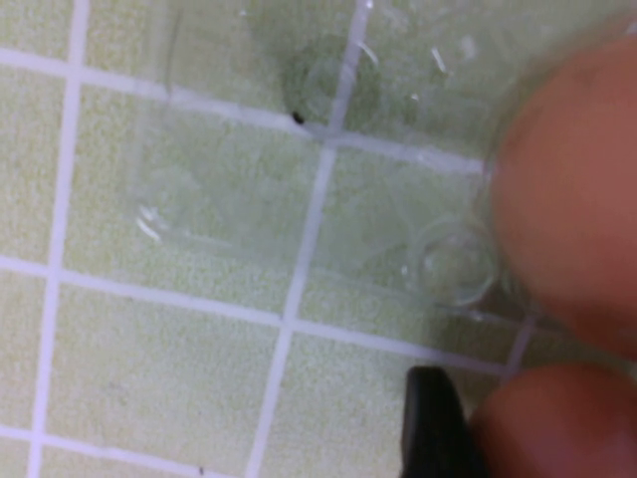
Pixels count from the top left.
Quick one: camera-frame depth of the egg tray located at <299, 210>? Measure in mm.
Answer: 120mm
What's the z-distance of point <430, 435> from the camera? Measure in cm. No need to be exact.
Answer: 9cm
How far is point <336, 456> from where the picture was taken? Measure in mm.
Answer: 139mm
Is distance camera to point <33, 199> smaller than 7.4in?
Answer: yes
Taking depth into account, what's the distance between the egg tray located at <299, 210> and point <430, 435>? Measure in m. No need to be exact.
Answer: 0.05m
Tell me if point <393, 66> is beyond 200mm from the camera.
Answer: no
